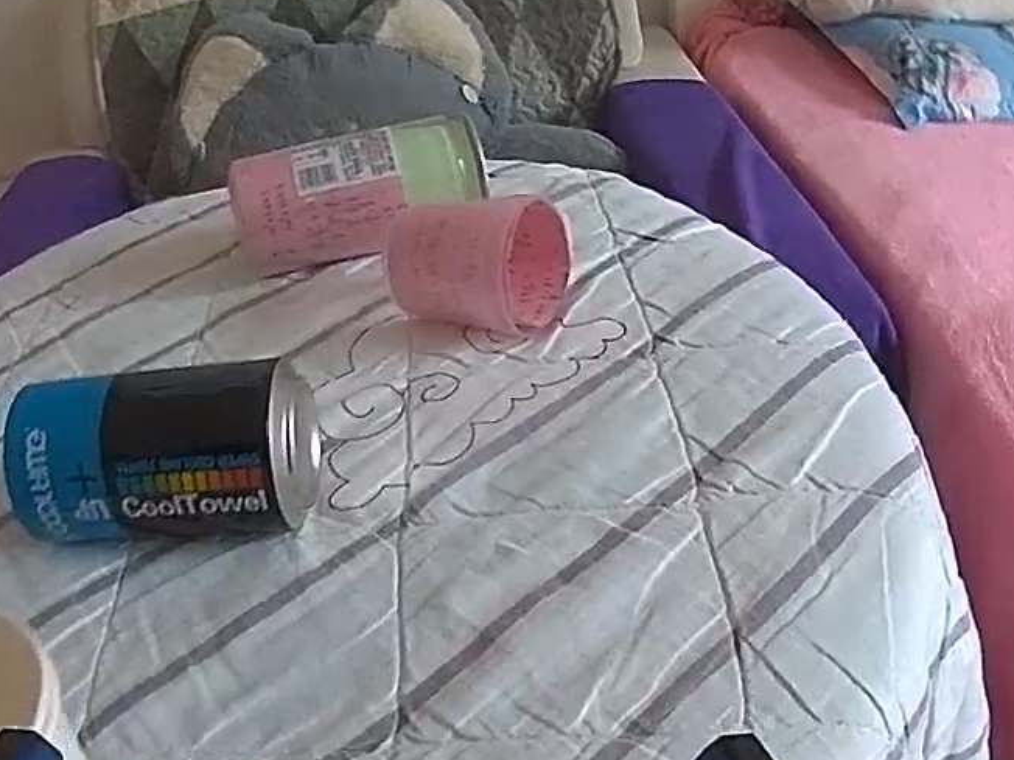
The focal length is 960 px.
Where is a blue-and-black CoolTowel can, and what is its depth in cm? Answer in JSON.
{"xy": [196, 453], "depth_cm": 33.5}
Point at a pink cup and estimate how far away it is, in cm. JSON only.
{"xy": [489, 263], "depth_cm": 40.4}
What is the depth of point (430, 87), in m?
1.014
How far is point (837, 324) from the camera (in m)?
0.416
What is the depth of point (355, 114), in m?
1.011
